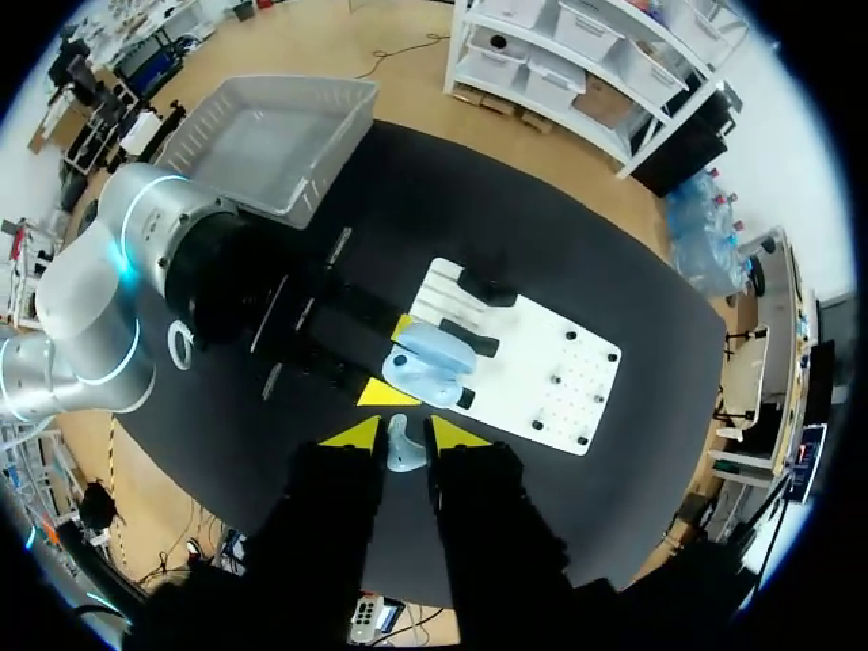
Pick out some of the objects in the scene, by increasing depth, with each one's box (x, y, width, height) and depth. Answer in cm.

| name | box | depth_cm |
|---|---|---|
| white perforated board | [408, 258, 213, 198] | 32.3 |
| gray plastic crate | [156, 76, 221, 153] | 36.8 |
| white metal shelf | [456, 65, 175, 99] | 110.8 |
| cardboard box | [521, 110, 32, 24] | 121.4 |
| cardboard box | [480, 95, 38, 22] | 123.4 |
| cardboard box | [453, 84, 33, 22] | 124.6 |

